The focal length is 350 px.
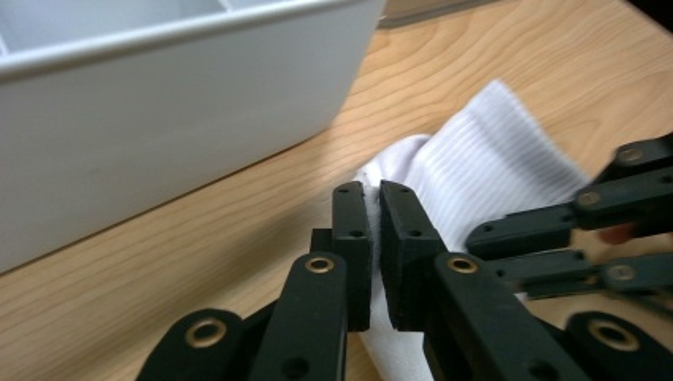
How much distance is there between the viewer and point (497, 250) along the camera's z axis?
0.613 feet

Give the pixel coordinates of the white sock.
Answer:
(476, 170)

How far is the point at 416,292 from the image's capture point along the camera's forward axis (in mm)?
78

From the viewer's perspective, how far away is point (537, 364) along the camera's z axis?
0.047m
